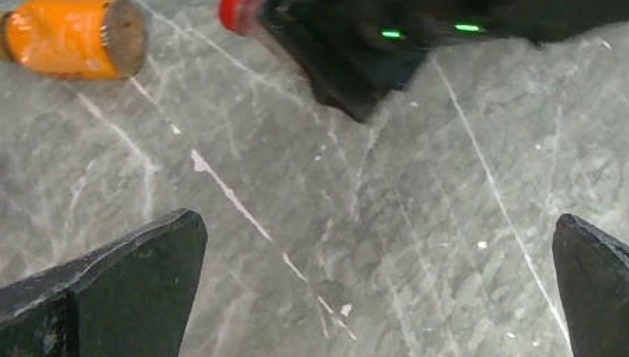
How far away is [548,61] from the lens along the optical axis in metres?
0.510

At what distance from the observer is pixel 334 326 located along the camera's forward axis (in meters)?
0.434

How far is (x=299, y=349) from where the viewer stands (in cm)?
43.0

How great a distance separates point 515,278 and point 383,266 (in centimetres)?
9.8

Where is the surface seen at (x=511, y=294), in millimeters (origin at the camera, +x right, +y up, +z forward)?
(144, -85, 432)

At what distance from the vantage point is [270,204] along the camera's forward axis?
1.560ft

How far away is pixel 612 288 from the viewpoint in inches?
4.00

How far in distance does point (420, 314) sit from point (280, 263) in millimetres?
109

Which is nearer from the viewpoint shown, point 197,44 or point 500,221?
point 500,221

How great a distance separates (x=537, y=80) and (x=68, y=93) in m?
0.394

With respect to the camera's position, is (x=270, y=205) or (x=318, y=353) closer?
(x=318, y=353)

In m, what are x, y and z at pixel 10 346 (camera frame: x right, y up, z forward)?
(-0.038, -0.021, 0.084)

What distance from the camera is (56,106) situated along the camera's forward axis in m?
0.524

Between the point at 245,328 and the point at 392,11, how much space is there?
0.246 metres

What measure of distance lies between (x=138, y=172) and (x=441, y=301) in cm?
25.3

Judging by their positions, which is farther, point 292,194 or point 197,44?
point 197,44

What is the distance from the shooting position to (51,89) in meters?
0.531

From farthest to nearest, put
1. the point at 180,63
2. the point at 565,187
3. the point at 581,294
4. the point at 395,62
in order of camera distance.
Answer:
the point at 180,63
the point at 565,187
the point at 395,62
the point at 581,294

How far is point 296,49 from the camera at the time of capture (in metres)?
0.370

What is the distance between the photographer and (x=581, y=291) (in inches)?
4.74

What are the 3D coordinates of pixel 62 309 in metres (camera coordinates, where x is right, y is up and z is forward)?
(-0.036, -0.019, 0.096)

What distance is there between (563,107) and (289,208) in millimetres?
244

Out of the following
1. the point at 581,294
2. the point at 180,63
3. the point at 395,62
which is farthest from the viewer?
the point at 180,63
